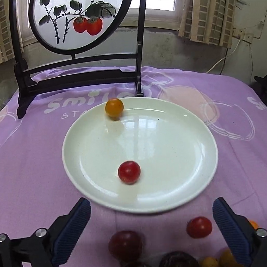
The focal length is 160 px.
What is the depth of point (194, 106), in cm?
37.4
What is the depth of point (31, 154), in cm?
25.0
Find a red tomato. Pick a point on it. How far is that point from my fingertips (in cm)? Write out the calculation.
Where the fingertips would meet: at (151, 198), depth: about 13.1 cm
Red tomato: at (129, 171), depth: about 21.4 cm
Ahead = object depth - fingertip depth = 21.4 - 13.1 = 8.3 cm
Right of the fingertips: about -2.9 cm
Down from the fingertips: about -1.4 cm
Total distance = sqrt(ahead^2 + right^2 + down^2) = sqrt(8.3^2 + (-2.9)^2 + (-1.4)^2) = 8.9 cm
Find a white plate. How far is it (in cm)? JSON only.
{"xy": [195, 141], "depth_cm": 29.3}
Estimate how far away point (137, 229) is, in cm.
19.3
